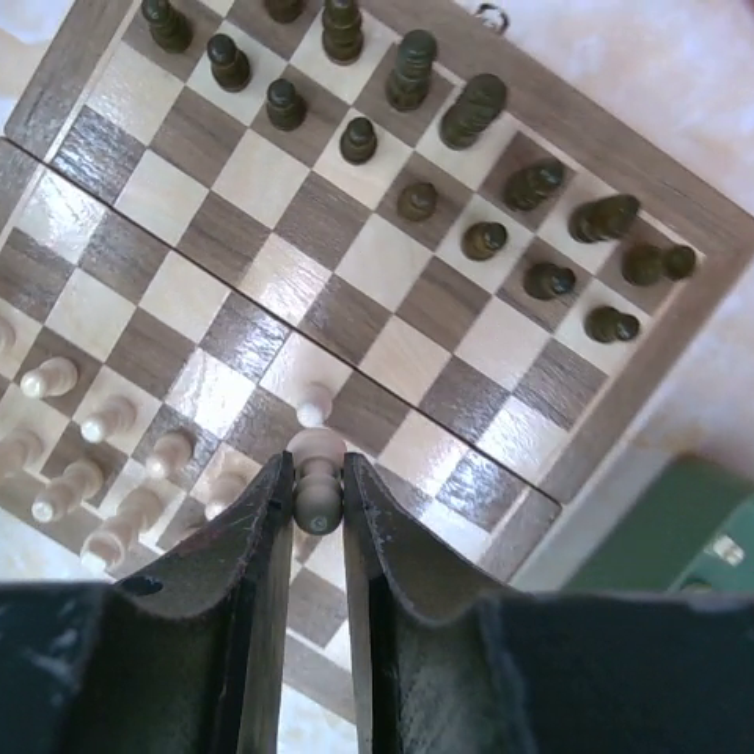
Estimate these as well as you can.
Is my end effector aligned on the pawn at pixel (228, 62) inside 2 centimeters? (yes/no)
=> no
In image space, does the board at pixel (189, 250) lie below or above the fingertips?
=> above
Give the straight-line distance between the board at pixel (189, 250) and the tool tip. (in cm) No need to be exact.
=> roughly 14 centimeters
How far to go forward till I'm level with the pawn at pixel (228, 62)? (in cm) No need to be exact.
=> roughly 15 centimeters
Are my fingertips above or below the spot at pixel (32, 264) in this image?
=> below
